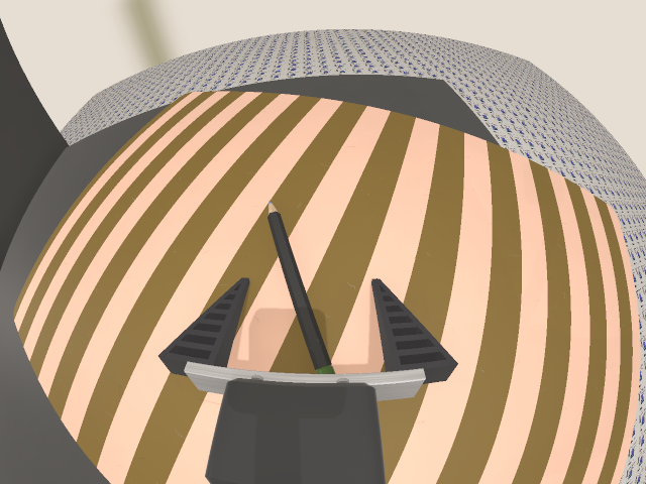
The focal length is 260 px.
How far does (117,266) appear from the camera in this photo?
176 mm

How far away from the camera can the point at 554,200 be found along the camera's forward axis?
19.4 centimetres

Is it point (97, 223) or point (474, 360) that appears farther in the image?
point (97, 223)

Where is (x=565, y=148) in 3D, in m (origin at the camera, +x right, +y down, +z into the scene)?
(2.189, -0.842, 1.465)

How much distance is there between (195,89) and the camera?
2100mm

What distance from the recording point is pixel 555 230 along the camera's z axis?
0.573 ft

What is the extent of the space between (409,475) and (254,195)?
0.752ft

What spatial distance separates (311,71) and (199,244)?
8.136ft

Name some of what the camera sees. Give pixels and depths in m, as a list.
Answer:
- pencil (299, 295): 0.150 m

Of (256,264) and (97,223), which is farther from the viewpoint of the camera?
(97,223)

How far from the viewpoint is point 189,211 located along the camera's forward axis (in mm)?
202

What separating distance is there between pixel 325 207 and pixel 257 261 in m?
0.07

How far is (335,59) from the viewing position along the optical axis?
2223 millimetres

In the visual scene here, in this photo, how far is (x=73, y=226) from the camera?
20.8 centimetres

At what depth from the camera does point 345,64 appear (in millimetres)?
2144

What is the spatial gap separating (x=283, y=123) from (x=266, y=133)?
2.4cm

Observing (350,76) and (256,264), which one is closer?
(256,264)

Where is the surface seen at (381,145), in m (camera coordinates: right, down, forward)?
(0.056, -0.094, 0.234)
